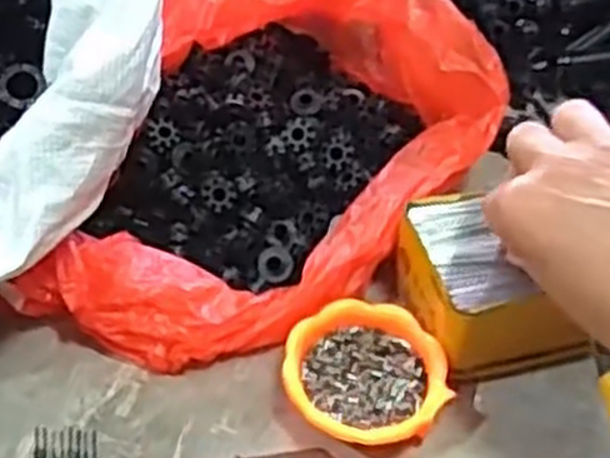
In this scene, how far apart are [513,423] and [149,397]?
18.1cm

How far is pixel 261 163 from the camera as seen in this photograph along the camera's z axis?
53.9 centimetres

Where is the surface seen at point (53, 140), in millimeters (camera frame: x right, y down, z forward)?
(-123, -43, 448)

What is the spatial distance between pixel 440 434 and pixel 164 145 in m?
0.217

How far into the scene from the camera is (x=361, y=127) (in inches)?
22.59

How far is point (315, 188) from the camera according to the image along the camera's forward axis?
0.544 metres

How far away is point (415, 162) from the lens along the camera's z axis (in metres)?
0.528

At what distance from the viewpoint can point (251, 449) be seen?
0.470 meters

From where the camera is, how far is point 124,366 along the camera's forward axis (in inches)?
19.63

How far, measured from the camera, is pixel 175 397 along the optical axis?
0.489m

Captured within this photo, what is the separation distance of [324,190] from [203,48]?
0.125 meters

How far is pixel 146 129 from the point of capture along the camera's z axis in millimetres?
543

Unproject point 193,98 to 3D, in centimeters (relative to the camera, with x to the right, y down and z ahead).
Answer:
(-6.8, -7.8, 55.4)

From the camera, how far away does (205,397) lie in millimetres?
489

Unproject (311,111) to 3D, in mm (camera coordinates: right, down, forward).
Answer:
(2, -70, 567)

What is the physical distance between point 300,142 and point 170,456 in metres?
0.188
